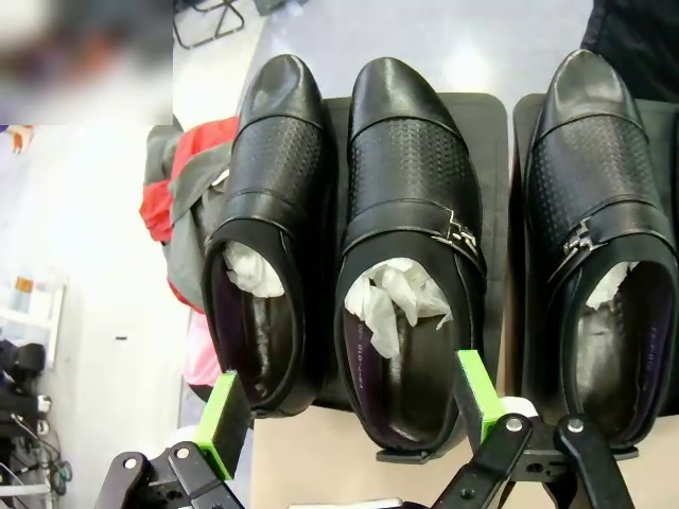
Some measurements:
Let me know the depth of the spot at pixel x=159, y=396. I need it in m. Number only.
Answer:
1.49
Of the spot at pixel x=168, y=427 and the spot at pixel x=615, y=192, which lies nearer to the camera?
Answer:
spot at pixel x=615, y=192
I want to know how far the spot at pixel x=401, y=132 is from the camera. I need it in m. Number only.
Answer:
0.22
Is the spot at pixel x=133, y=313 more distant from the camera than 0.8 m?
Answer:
Yes.
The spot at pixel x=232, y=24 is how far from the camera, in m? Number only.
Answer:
2.01
